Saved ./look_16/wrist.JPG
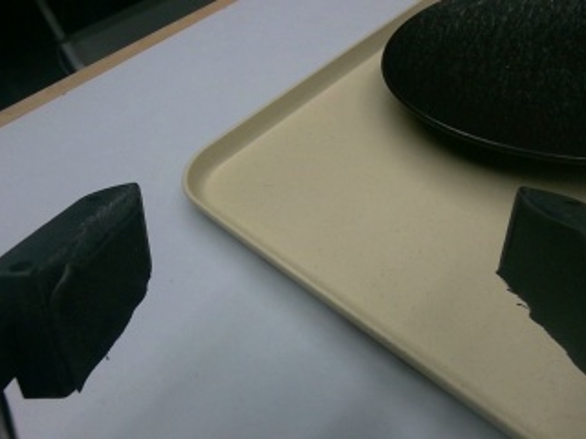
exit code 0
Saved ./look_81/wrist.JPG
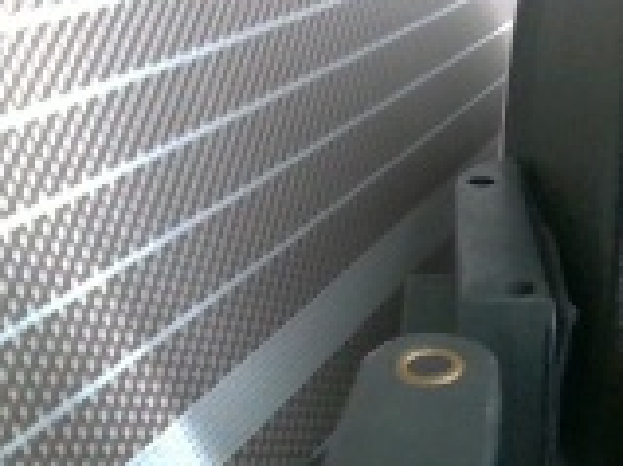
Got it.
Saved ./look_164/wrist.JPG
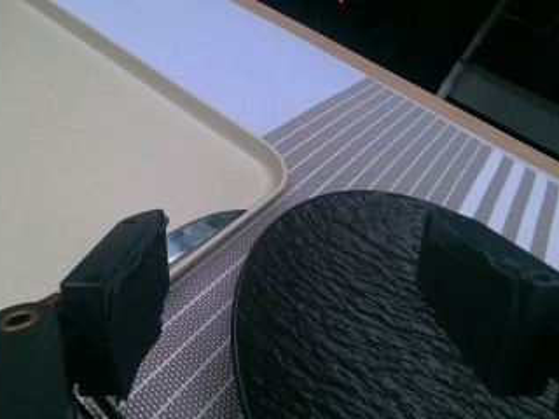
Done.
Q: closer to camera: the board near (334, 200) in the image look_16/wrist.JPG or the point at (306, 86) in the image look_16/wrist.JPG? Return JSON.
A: {"estimate": "board near (334, 200) in the image look_16/wrist.JPG"}
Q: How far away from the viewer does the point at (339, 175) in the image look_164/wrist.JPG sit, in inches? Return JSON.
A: {"estimate_in": 11.4}
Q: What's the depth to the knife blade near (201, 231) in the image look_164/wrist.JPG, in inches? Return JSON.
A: {"estimate_in": 8.2}
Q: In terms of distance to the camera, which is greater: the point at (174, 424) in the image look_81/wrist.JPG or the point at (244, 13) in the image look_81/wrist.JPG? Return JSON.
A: {"estimate": "point at (244, 13) in the image look_81/wrist.JPG"}
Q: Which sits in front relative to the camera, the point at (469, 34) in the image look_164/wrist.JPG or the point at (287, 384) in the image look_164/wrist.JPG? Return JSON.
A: {"estimate": "point at (287, 384) in the image look_164/wrist.JPG"}
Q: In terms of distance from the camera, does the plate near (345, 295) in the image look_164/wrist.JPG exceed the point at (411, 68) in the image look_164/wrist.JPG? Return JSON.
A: {"estimate": false}
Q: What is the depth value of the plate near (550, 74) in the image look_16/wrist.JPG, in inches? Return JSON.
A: {"estimate_in": 8.9}
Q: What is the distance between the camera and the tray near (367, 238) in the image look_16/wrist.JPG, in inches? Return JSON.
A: {"estimate_in": 7.2}
